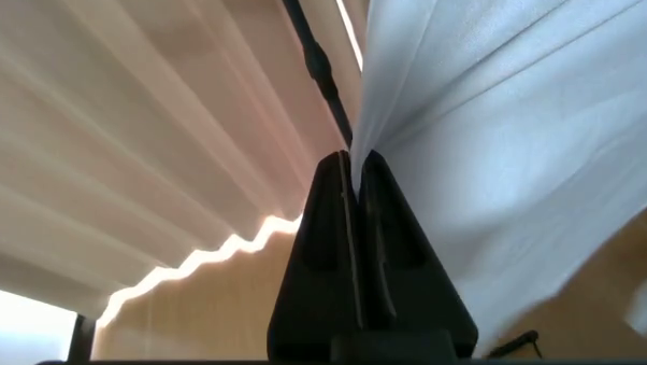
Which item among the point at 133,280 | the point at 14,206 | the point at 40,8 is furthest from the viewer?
the point at 133,280

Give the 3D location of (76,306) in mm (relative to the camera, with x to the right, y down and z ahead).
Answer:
(-959, 481, 1352)

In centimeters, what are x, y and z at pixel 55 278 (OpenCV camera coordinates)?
(-90.3, 32.3, 117.0)

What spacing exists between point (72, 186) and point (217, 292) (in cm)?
62.7

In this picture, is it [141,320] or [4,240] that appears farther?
[141,320]

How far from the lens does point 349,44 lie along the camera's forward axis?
29.79 inches

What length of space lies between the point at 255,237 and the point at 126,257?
17.20 inches

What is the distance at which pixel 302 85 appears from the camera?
815mm

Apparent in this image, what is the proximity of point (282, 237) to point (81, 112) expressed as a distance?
76.9 centimetres

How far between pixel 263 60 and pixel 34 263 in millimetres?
988

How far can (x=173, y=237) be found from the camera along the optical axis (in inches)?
45.76

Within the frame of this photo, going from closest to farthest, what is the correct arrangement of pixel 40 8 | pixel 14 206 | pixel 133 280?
pixel 40 8 → pixel 14 206 → pixel 133 280

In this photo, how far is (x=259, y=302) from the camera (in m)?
1.219

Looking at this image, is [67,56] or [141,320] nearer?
[67,56]

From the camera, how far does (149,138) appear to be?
82.9 centimetres

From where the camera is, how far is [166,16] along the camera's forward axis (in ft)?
2.062

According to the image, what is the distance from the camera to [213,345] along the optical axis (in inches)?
47.67

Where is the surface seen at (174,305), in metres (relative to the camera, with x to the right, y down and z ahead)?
(-0.573, 0.472, 1.345)

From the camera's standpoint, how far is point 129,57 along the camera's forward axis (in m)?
0.669

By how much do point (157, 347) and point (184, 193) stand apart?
0.678m

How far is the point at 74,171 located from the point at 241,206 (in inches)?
17.92

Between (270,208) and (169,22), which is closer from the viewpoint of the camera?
(169,22)

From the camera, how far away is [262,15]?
66.7cm
